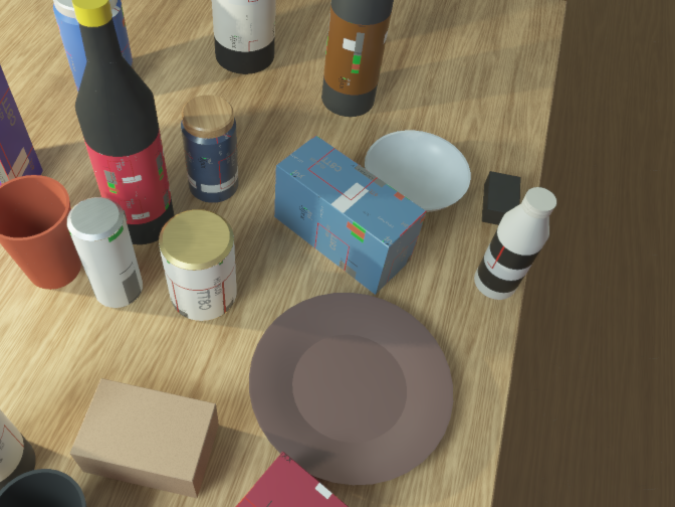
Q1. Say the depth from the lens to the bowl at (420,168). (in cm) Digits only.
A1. 86.7

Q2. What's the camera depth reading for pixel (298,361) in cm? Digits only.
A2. 69.2

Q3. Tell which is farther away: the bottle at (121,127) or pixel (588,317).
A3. pixel (588,317)

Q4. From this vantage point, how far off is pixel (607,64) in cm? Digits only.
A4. 240.1

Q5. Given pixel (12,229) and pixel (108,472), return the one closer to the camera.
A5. pixel (108,472)

